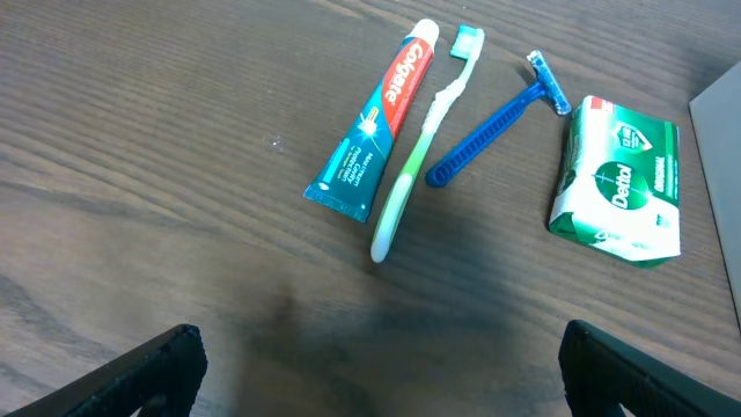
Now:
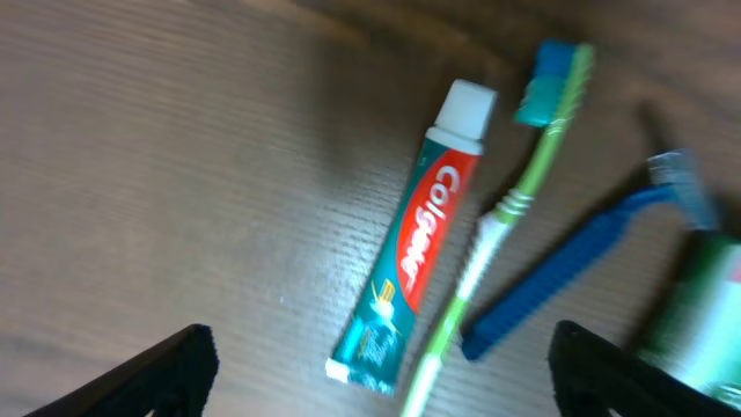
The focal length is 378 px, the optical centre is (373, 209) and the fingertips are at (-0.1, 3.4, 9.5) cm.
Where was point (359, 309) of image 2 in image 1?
[347, 133]
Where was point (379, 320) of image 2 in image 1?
[363, 136]
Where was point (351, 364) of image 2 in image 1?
[331, 183]
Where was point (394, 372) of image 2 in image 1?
[369, 193]
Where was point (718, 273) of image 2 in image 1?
[582, 107]
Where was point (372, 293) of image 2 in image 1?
[360, 118]
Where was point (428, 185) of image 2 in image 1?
[405, 52]
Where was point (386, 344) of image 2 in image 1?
[365, 163]
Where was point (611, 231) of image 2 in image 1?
[519, 105]
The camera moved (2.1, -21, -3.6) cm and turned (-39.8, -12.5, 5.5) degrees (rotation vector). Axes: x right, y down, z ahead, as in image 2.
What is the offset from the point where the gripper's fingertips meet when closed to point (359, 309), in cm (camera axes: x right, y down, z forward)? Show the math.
Match in image 1: (347, 133)
Lens distortion: small
With the camera's turn undone = (347, 133) rotated by (39.8, 12.5, -5.5) degrees = (413, -264)
Shift in y = -264 - 309 = -573 px
Pixels from centre = -264 - 209 = -473 px
Depth = (focal length * move down - pixels from centre * move ahead) / shift = (378 * (-21) - (-473) * (-3.6)) / (-573) = (-7938 - 1702.8) / (-573) = -9640.8 / (-573) = 16.8 cm
Right of the camera = (x - centre x) * depth / focal length = (359 - 373) * 16.8 / 378 = -0.6 cm
Down from the camera = (y - centre y) * depth / focal length = (309 - 209) * 16.8 / 378 = 4.4 cm
Offset = (right, down, depth) - fingertips = (-0.6, 4.4, 16.8) - (-0.1, 3.4, 9.5) = (-0.5, 1.0, 7.3) cm
Between the fingers? no
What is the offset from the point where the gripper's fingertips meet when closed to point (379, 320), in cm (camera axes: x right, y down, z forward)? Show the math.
Match in image 1: (363, 136)
Lens distortion: small
With the camera's turn undone = (363, 136) rotated by (39.8, 12.5, -5.5) degrees = (439, -264)
Shift in y = -264 - 320 = -584 px
Pixels from centre = -264 - 209 = -473 px
Depth = (focal length * move down - pixels from centre * move ahead) / shift = (378 * (-21) - (-473) * (-3.6)) / (-584) = (-7938 - 1702.8) / (-584) = -9640.8 / (-584) = 16.5 cm
Right of the camera = (x - centre x) * depth / focal length = (379 - 373) * 16.5 / 378 = 0.3 cm
Down from the camera = (y - centre y) * depth / focal length = (320 - 209) * 16.5 / 378 = 4.8 cm
Offset = (right, down, depth) - fingertips = (0.3, 4.8, 16.5) - (-0.1, 3.4, 9.5) = (0.4, 1.4, 7.0) cm
Between the fingers? no
